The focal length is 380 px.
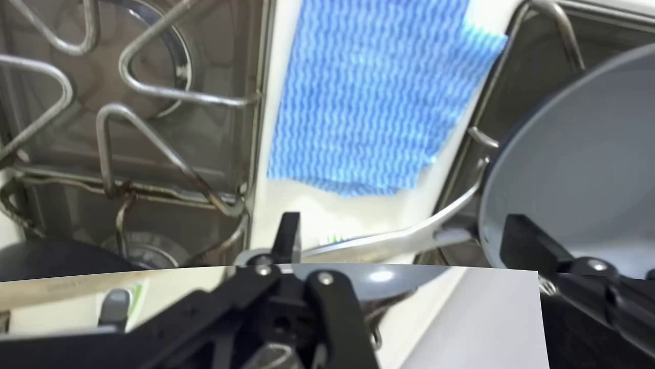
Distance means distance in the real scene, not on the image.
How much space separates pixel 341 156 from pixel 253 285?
223 mm

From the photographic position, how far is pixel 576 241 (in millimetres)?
320

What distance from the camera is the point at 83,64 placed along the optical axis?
28.8 centimetres

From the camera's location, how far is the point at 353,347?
77 millimetres

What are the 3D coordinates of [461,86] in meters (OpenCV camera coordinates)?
(0.103, -0.078, 0.294)

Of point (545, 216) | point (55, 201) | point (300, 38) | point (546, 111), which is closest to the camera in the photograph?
point (546, 111)

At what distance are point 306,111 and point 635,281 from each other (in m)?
0.23

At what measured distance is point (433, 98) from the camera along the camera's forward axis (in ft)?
0.97

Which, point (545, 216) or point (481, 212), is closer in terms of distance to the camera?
point (481, 212)

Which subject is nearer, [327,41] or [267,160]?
[327,41]

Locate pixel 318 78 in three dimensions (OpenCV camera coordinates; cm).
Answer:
(-0.9, -8.1, 28.4)

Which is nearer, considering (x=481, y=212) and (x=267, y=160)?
(x=481, y=212)

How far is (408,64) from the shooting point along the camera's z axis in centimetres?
27.8

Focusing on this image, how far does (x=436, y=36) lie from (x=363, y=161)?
112 millimetres

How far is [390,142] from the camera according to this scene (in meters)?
0.32

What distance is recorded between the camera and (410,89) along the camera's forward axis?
29.0 cm

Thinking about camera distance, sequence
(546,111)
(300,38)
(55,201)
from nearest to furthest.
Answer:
1. (546,111)
2. (300,38)
3. (55,201)

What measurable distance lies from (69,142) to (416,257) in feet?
1.11

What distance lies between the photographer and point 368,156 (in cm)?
32.0

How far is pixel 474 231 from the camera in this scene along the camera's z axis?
0.27 meters

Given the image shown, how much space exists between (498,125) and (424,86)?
0.07 m

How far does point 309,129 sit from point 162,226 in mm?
182

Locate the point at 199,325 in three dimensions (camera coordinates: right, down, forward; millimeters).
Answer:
(-30, 32, 87)
